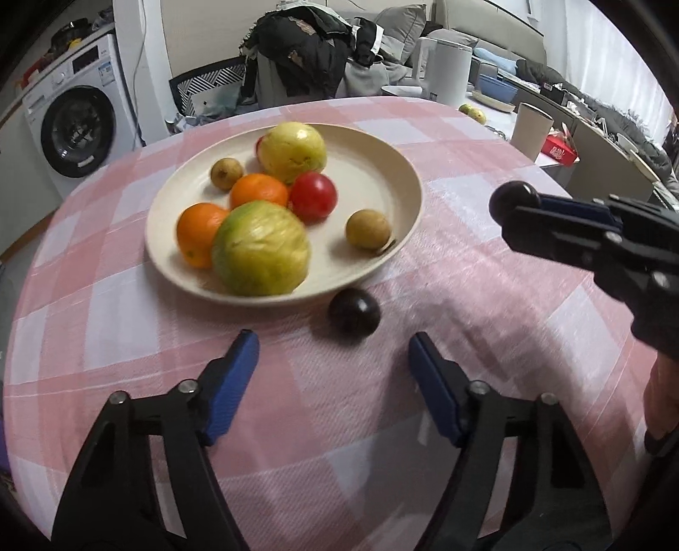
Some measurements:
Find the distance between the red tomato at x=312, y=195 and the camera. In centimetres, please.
around 18.2 centimetres

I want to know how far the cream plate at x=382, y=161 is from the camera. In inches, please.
around 9.1 inches

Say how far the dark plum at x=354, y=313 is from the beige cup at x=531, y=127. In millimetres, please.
around 677 millimetres

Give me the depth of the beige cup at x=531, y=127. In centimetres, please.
around 43.5 centimetres

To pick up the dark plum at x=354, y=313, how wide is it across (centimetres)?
around 2.8 centimetres

